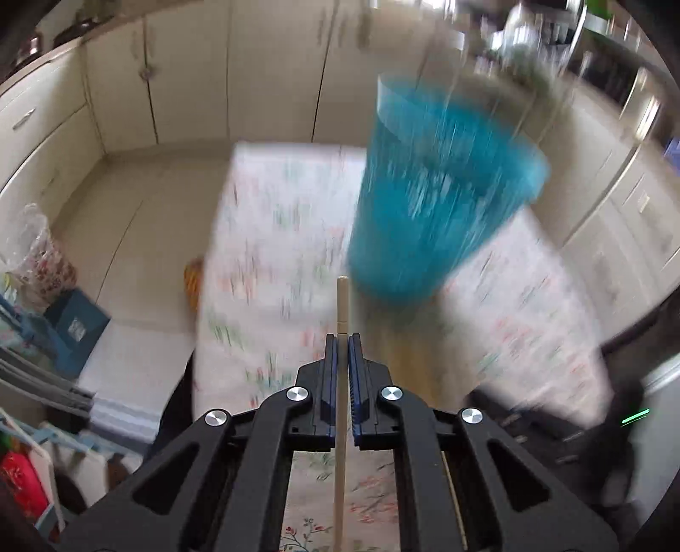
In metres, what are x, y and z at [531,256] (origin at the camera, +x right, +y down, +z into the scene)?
(0.315, -0.032, 0.341)

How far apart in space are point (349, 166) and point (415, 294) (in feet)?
0.74

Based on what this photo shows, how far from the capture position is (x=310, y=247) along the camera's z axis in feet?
0.87

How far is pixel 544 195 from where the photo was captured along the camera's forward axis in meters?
0.66

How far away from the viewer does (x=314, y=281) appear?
24.3 centimetres

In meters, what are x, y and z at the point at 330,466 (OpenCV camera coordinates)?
(-0.005, 0.139, 0.155)

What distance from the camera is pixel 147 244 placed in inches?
27.86

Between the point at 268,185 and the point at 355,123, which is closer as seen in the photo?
the point at 268,185

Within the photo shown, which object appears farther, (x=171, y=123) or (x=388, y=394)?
(x=171, y=123)

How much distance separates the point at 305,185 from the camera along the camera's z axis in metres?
0.32

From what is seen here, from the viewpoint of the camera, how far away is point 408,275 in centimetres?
20.3

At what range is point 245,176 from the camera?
305 millimetres

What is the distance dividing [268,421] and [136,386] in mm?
689

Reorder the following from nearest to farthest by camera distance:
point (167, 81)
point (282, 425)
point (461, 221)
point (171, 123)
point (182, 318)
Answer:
point (282, 425) < point (461, 221) < point (182, 318) < point (167, 81) < point (171, 123)

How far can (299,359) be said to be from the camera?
0.655 feet

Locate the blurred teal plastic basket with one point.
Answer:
(442, 191)

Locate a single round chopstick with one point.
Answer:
(342, 304)

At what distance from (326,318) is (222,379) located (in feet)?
0.34
